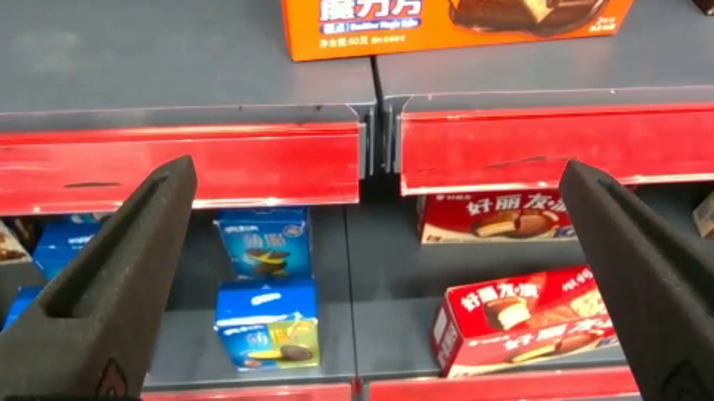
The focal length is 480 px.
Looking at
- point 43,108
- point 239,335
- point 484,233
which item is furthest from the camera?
point 484,233

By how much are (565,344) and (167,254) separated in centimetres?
51.4

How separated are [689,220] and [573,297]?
0.311m

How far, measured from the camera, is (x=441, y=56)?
9.55 inches

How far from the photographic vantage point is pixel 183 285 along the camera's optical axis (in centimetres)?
60.6

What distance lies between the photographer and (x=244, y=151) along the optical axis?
22.3 cm

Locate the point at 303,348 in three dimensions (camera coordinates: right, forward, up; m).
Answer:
(-0.057, 0.511, -0.156)

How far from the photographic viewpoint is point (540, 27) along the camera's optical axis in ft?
0.802

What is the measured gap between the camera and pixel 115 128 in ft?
0.719

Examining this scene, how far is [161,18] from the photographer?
0.863 feet

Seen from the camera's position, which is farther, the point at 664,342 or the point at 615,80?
the point at 615,80

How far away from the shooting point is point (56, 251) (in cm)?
50.0

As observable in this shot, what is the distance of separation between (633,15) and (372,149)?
17.2 cm

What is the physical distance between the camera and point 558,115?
22.7cm

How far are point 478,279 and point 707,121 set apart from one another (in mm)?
410

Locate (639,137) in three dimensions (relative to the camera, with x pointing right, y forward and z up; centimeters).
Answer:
(13.8, 23.6, 3.1)

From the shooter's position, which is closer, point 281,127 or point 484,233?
point 281,127

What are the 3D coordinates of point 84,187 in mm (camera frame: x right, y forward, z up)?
(-131, 228, 6)

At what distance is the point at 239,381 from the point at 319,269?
164mm

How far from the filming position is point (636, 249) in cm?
9.3

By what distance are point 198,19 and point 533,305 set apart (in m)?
0.400

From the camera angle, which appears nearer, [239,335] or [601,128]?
[601,128]

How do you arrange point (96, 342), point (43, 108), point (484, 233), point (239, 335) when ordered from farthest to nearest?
point (484, 233) > point (239, 335) > point (43, 108) > point (96, 342)
